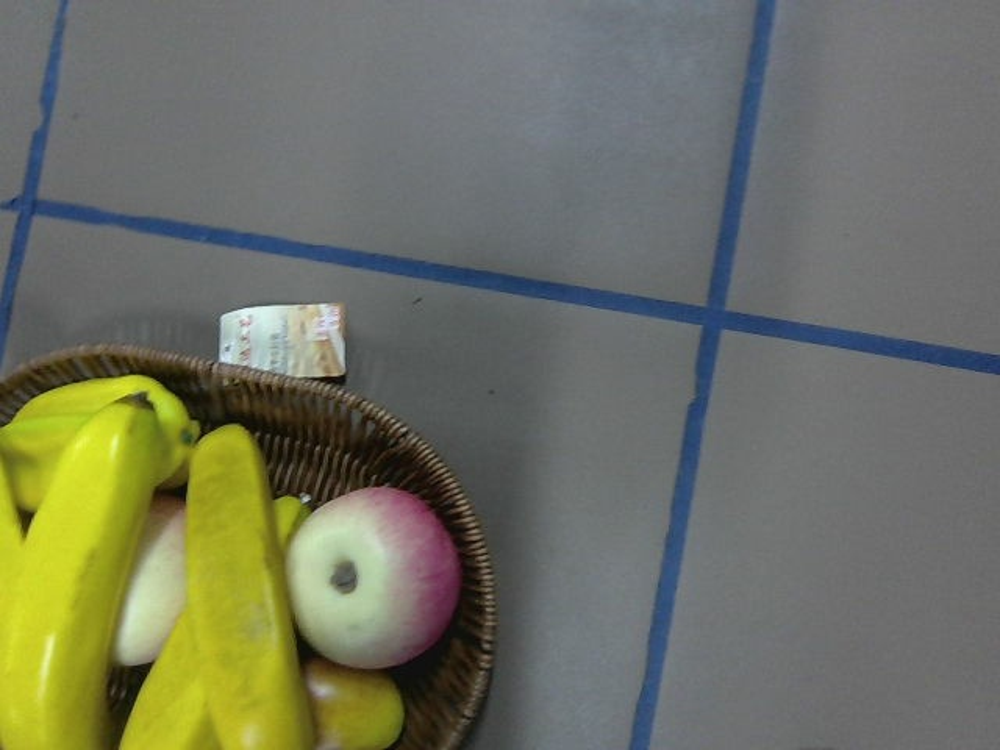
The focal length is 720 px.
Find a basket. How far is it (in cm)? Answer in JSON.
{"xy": [332, 444], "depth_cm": 38.4}
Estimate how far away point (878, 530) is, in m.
0.368
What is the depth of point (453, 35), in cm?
40.1
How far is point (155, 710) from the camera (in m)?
0.309
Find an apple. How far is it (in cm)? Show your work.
Pixel: (372, 569)
Endpoints: (357, 491), (392, 664)
Span in pixels = sqrt((392 - 357)^2 + (664 - 491)^2) = 177 px
True span: about 7.7 cm
Distance = focal length * true span / span in pixels = 720 * 7.7 / 177 = 31.3 cm
